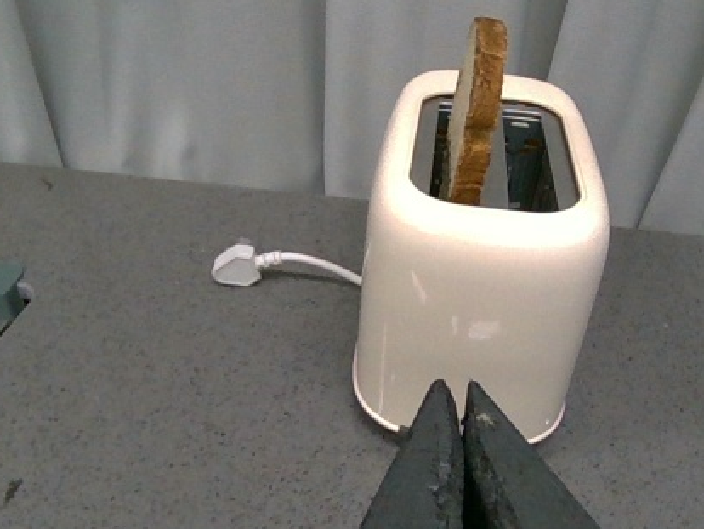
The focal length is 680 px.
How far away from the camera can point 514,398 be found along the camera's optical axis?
385 millimetres

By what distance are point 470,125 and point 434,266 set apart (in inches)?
2.82

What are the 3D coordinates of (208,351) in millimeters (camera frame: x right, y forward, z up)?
(-103, 494, -63)

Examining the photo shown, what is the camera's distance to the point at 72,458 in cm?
41.5

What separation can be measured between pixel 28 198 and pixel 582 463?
556 mm

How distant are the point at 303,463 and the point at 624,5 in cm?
42.9

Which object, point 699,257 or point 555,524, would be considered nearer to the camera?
point 555,524

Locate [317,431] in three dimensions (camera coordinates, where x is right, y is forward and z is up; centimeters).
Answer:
(-2.2, 43.5, -10.7)

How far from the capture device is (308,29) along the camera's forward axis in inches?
23.93

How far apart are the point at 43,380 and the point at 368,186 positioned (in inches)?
13.52

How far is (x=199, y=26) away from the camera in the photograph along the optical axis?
0.611 meters

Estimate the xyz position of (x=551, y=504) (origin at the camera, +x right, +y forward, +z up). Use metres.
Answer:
(0.022, 0.072, -0.026)

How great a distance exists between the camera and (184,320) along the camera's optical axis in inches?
20.59

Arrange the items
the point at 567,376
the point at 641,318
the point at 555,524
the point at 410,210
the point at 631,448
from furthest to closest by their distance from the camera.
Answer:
the point at 641,318, the point at 631,448, the point at 567,376, the point at 410,210, the point at 555,524

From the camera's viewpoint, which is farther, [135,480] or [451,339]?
[135,480]

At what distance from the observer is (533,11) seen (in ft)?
1.869

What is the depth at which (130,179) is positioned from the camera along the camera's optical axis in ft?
2.312

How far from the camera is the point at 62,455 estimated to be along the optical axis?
41.7 cm

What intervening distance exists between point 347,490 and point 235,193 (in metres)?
0.371

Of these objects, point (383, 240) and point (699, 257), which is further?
point (699, 257)

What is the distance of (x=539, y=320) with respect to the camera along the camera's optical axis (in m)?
0.353

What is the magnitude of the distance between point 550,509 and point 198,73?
0.626m

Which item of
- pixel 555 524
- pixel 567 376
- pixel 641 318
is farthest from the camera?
pixel 641 318
